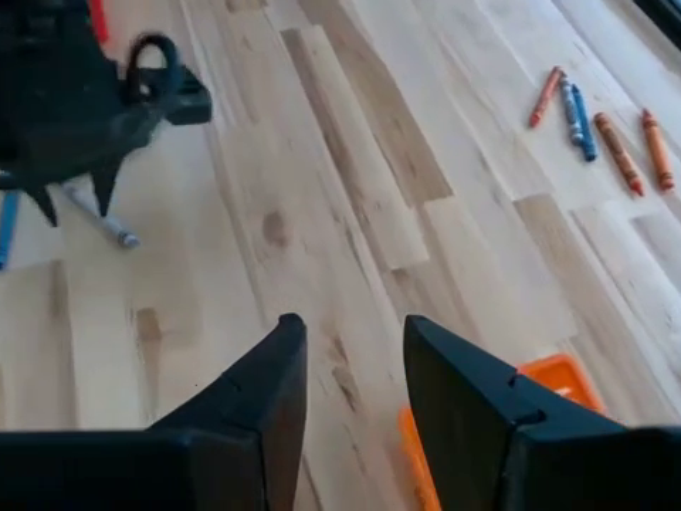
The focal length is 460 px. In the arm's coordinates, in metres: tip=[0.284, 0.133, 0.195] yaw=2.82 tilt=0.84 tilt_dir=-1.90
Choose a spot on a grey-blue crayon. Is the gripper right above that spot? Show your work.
Grey-blue crayon: pixel (576, 135)
Where the gripper would land: (331, 433)
Offset right in the picture ≈ 0.224 m
Offset up in the picture ≈ 0.255 m
Picture right, in the arm's axes = (cos(yaw), sin(yaw)) = (cos(2.82), sin(2.82)) = (-0.949, 0.316)
Picture up, in the arm's axes = (-sin(yaw), cos(yaw)) = (-0.316, -0.949)
Move = offset right * picture right + offset up * picture up = 0.224 * (-0.949, 0.316) + 0.255 * (-0.316, -0.949) = (-0.293, -0.171) m
New position = tip + move = (0.284, 0.133) + (-0.293, -0.171) = (-0.009, -0.038) m
Length of the move = sqrt((-0.293)^2 + (-0.171)^2) = 0.339 m
Lined up (within 0.02 m)? 0.339 >= 0.02, so no
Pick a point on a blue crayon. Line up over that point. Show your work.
Blue crayon: pixel (9, 236)
Where the gripper would land: (331, 433)
Offset right in the picture ≈ -0.240 m
Offset up in the picture ≈ 0.134 m
Picture right, in the arm's axes = (cos(yaw), sin(yaw)) = (cos(2.82), sin(2.82)) = (-0.949, 0.316)
Picture up, in the arm's axes = (-sin(yaw), cos(yaw)) = (-0.316, -0.949)
Move = offset right * picture right + offset up * picture up = -0.240 * (-0.949, 0.316) + 0.134 * (-0.316, -0.949) = (0.185, -0.203) m
New position = tip + move = (0.284, 0.133) + (0.185, -0.203) = (0.469, -0.070) m
Length of the move = sqrt(0.185^2 + (-0.203)^2) = 0.275 m
Lined up already (within 0.02 m)? 0.275 >= 0.02, so no
